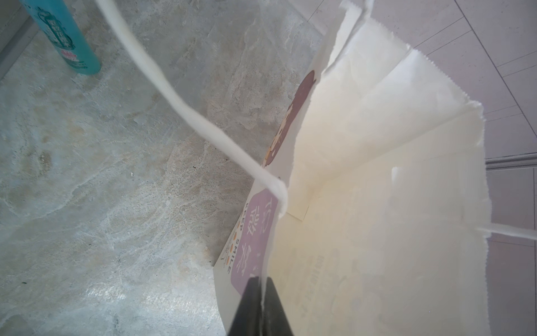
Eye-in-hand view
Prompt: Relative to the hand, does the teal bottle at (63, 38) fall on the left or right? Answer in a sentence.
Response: In this image, the teal bottle at (63, 38) sits on the gripper's left.

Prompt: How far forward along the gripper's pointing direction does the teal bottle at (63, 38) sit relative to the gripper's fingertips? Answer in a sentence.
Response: Along the tool axis, the teal bottle at (63, 38) sits beyond the tool tip by 18.5 centimeters.

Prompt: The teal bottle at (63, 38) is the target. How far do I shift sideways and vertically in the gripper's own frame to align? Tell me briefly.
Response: Shift 20.9 centimeters to the left and 12.3 centimeters up.

